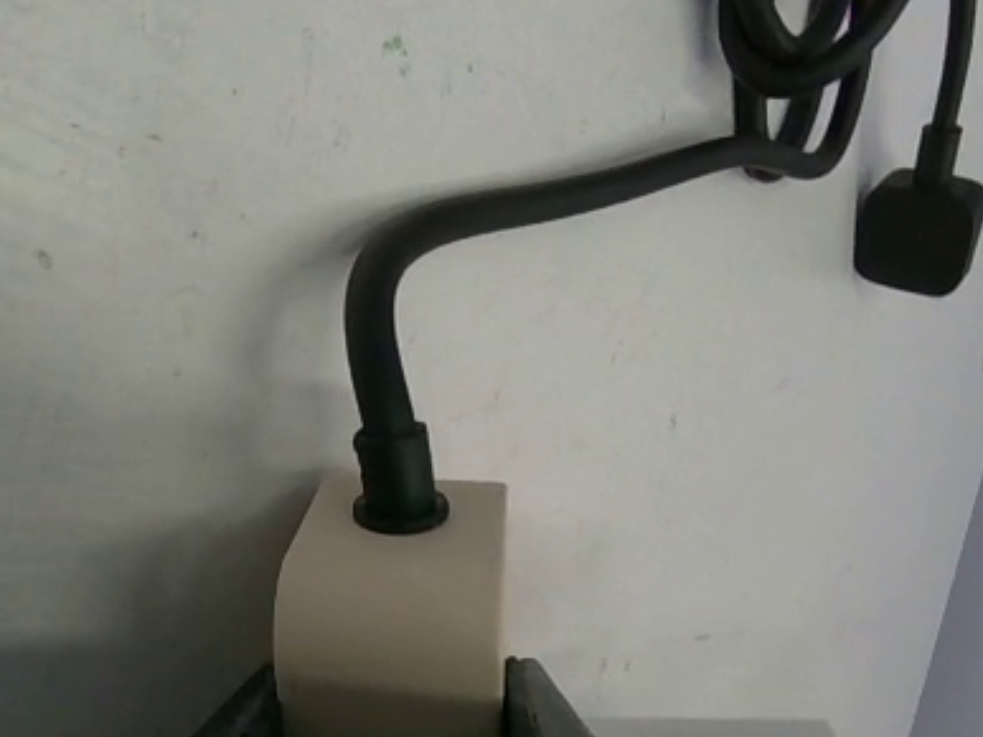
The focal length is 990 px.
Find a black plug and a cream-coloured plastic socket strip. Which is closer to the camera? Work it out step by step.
Black plug: pixel (920, 217), depth: about 31.5 cm
Cream-coloured plastic socket strip: pixel (389, 644), depth: about 11.9 cm
Compare the depths: 11.9 < 31.5
Closer: cream-coloured plastic socket strip
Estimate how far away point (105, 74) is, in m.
0.11
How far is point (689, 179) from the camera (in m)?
0.21
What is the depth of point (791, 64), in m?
0.22
